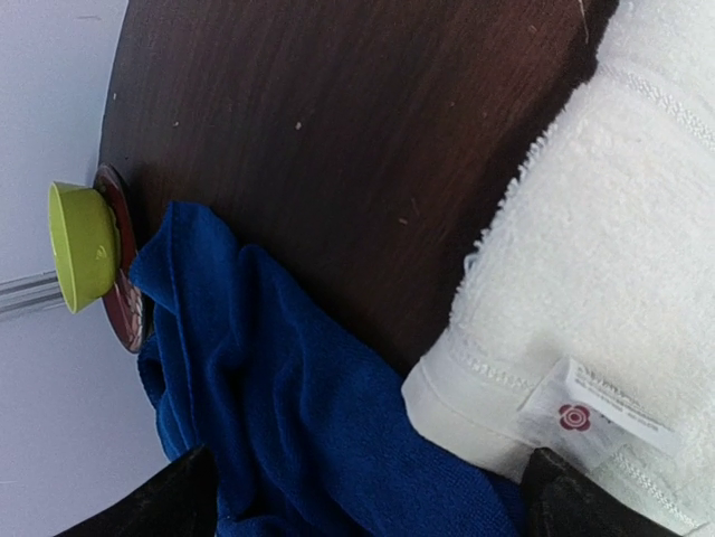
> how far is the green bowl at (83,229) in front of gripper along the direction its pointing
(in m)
0.152 m
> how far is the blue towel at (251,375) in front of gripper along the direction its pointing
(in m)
0.060 m
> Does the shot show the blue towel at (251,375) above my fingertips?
yes
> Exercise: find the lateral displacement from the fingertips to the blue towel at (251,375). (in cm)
5.2 cm left
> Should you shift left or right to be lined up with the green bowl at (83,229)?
left
